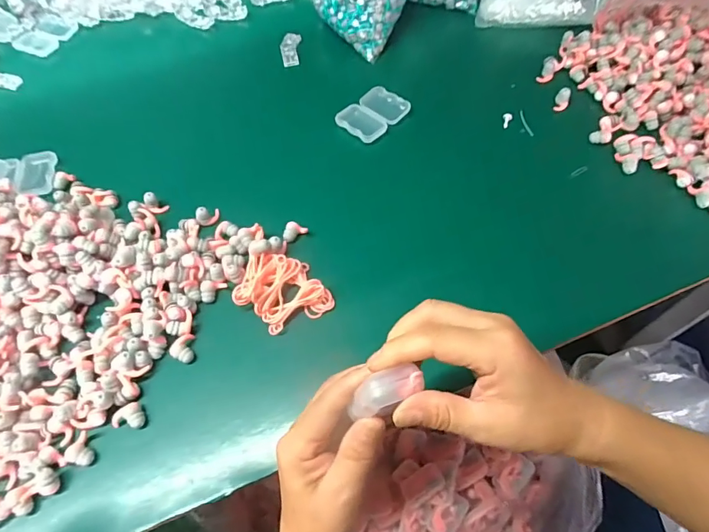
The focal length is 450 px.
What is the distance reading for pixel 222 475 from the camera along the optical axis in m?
0.330

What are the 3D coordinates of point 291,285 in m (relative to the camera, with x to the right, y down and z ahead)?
(-0.057, 0.018, 0.402)

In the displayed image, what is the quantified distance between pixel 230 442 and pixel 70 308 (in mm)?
184

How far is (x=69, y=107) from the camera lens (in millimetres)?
584

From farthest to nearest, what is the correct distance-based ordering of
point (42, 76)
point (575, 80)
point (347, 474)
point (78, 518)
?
point (42, 76)
point (575, 80)
point (78, 518)
point (347, 474)

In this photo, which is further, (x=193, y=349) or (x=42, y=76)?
(x=42, y=76)

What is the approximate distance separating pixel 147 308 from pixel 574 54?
557 mm

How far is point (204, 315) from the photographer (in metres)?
0.400

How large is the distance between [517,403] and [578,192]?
1.034ft

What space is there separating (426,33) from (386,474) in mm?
620

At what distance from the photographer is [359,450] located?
0.265 m

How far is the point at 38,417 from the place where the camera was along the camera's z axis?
347mm

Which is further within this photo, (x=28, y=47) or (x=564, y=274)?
(x=28, y=47)

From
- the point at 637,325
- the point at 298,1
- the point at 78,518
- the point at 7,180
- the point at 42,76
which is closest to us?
the point at 78,518

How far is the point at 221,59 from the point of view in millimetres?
637

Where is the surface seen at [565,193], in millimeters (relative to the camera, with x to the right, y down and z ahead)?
(227, -78, 480)

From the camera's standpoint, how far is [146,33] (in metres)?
0.634

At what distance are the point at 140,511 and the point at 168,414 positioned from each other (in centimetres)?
6.8

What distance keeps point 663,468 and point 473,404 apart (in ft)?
0.406

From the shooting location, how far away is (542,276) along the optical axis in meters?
0.520

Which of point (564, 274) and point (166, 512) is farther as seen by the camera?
point (564, 274)

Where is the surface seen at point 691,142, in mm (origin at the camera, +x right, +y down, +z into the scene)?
(349, -128, 463)

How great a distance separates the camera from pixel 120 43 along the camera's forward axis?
0.626m
